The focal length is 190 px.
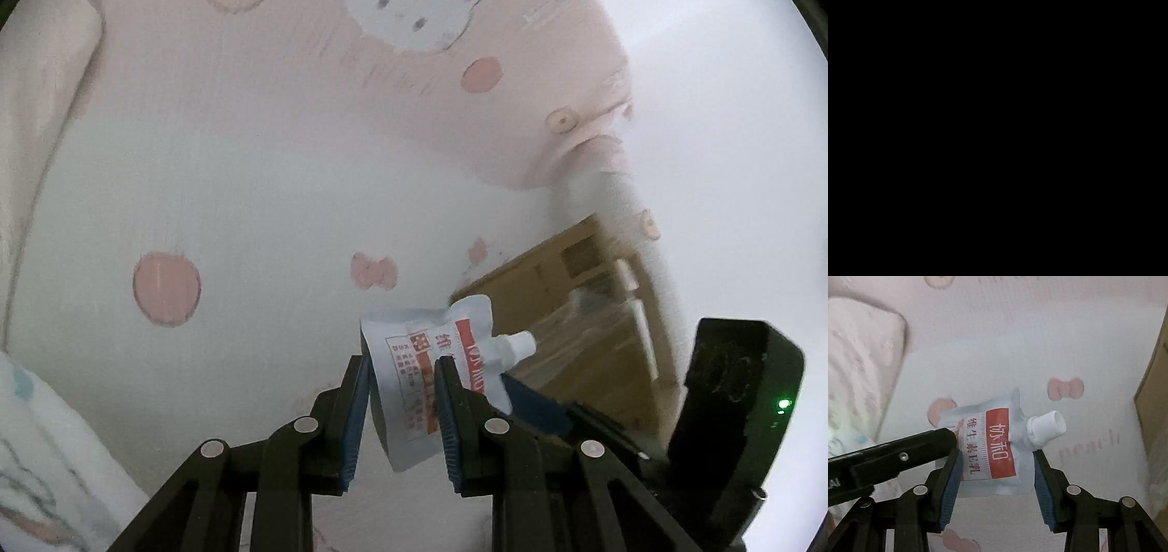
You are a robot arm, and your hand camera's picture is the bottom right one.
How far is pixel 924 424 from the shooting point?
32.4 centimetres

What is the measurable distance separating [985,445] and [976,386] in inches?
8.85

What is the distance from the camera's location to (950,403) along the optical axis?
0.328m

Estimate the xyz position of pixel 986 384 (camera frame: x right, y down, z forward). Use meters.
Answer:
(-0.020, -0.050, 0.328)

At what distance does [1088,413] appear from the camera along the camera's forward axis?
0.861ft

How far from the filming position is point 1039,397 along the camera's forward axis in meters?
0.294

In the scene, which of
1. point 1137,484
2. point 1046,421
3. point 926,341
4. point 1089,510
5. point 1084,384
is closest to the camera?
point 1089,510

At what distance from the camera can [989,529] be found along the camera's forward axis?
8.95 inches

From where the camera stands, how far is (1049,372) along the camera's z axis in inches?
12.08

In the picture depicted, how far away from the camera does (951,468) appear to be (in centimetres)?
9.8

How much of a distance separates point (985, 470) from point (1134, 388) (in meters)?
0.275

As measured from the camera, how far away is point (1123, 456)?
22.2 cm

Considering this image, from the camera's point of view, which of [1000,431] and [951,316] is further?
[951,316]

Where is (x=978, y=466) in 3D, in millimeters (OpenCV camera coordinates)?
(-12, 33, 119)

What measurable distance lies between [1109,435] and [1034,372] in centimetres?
15.9

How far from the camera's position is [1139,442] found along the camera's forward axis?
221 mm

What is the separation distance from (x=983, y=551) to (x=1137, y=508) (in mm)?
228

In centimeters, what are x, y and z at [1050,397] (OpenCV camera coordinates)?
(8.0, -2.5, 28.9)

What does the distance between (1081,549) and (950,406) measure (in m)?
0.305

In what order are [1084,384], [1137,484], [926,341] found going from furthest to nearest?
[926,341] > [1084,384] > [1137,484]

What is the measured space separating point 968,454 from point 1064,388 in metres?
0.217

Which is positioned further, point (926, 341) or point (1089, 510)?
point (926, 341)

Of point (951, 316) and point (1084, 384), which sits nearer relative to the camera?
point (1084, 384)
